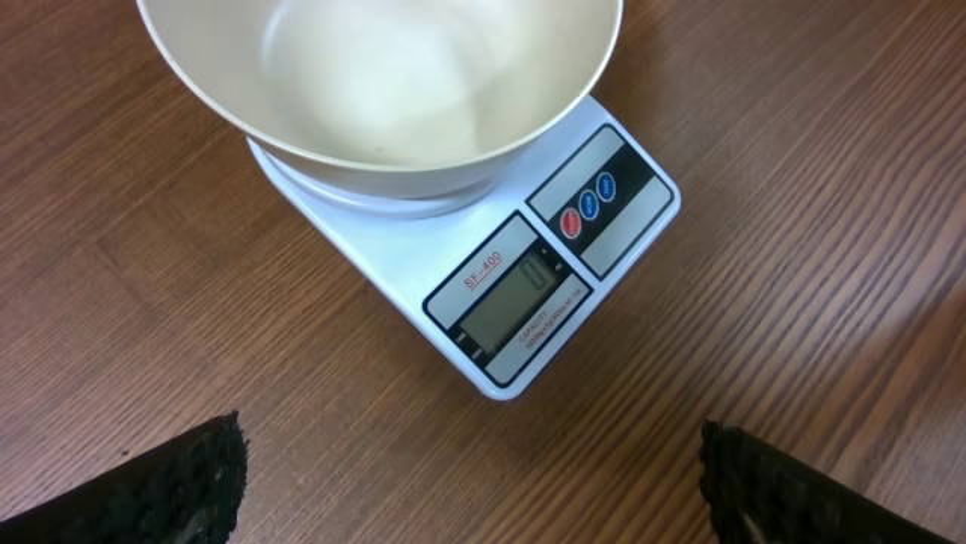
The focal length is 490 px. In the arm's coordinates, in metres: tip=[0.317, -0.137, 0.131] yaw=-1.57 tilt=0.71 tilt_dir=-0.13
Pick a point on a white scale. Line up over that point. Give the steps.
White scale: at (498, 272)
Going straight down, the gripper lands at: (447, 418)
Gap right in the picture ≈ 0.021 m
Gap up in the picture ≈ 0.068 m
Picture right, in the arm's axes = (cos(yaw), sin(yaw)) = (cos(-1.57), sin(-1.57)) = (0.001, -1.000)
Picture up, in the arm's axes = (-sin(yaw), cos(yaw)) = (1.000, 0.001)
Move = gap right * picture right + gap up * picture up = 0.021 * (0.001, -1.000) + 0.068 * (1.000, 0.001) = (0.068, -0.021) m
Target = tip + move = (0.317, -0.137) + (0.068, -0.021) = (0.385, -0.158) m
Length of the move = sqrt(0.068^2 + (-0.021)^2) = 0.071 m
Already lined up (within 0.02 m)? 0.071 >= 0.02, so no
